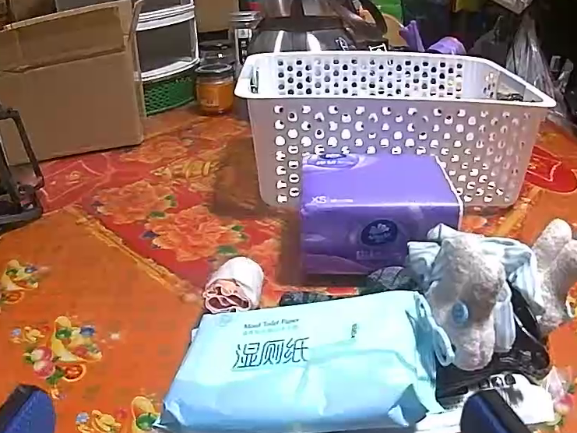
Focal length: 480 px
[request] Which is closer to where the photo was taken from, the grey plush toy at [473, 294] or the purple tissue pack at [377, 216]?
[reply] the grey plush toy
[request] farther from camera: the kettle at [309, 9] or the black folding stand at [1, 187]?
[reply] the kettle
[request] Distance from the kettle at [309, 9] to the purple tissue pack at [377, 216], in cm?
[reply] around 38.7 cm
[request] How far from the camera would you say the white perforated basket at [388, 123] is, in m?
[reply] around 0.390 m
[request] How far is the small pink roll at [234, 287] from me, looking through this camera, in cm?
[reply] around 31.3 cm
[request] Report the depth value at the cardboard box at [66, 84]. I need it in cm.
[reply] around 57.4 cm
